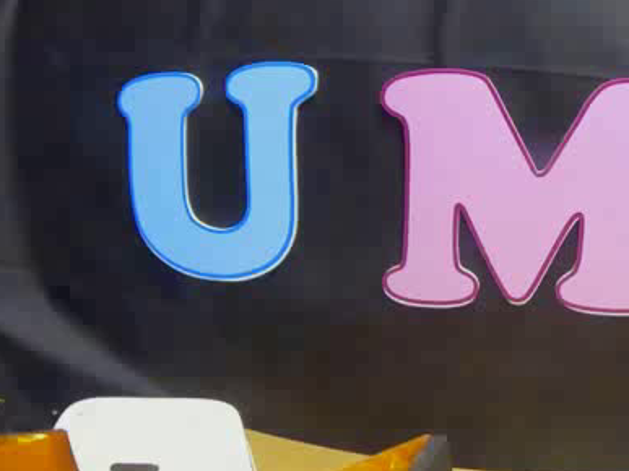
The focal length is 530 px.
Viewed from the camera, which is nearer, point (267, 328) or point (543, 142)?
point (543, 142)

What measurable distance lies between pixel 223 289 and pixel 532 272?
420 mm

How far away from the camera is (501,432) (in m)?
0.638

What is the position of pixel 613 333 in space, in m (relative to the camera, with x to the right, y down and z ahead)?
(0.347, 0.140, 0.536)

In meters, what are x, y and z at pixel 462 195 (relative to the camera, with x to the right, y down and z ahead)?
(0.162, -0.050, 0.556)

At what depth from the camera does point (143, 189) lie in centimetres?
71.9

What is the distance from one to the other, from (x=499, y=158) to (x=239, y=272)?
0.376 metres

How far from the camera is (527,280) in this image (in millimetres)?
554

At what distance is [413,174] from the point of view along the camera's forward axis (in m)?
0.571

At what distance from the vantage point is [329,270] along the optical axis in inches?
25.75

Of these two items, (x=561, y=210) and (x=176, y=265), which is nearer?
(x=561, y=210)

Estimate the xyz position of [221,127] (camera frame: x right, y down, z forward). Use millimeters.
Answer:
(-128, -148, 657)

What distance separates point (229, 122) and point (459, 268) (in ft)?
1.153

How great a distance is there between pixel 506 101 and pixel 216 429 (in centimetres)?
53.8

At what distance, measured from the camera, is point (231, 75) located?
0.637m

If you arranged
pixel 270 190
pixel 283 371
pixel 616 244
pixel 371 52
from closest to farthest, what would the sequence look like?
pixel 616 244 → pixel 371 52 → pixel 270 190 → pixel 283 371

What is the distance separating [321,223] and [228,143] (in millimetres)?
167

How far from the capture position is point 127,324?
83.7 cm

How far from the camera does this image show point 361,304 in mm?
652

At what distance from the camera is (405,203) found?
0.587 metres

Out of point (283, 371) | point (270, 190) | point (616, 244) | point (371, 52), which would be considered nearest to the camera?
point (616, 244)

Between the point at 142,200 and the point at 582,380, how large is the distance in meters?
0.655

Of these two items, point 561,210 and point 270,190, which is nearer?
point 561,210
